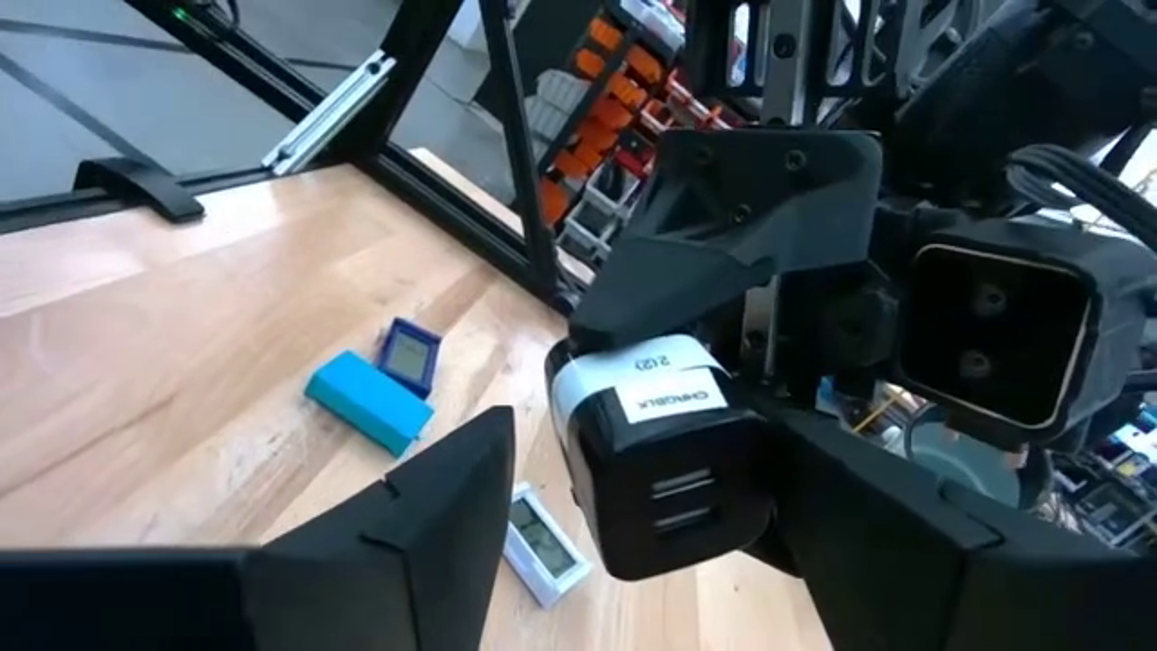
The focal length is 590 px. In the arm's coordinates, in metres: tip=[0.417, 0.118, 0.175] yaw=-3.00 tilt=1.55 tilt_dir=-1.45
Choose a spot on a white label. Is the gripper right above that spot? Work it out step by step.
White label: at (655, 393)
Going straight down, the gripper lands at: (637, 427)
Error right in the image ≈ -0.004 m
Error up in the image ≈ -0.007 m, ignoring height (the point only appears above the landing spot because of the viewpoint)
Image right, in the arm's axes = (cos(yaw), sin(yaw)) = (cos(-3.00), sin(-3.00)) = (-0.990, -0.141)
Image up, in the arm's axes = (-sin(yaw), cos(yaw)) = (0.141, -0.990)
Move = error right × image right + error up × image up = -0.004 × (-0.990, -0.141) + (-0.007) × (0.141, -0.990) = (0.003, 0.007) m
Target = tip + move = (0.417, 0.118) + (0.003, 0.007) = (0.420, 0.125) m
Distance to move = √(0.003² + 0.007²) = 0.008 m
Lined up (within 0.02 m)? 0.008 < 0.02, so yes
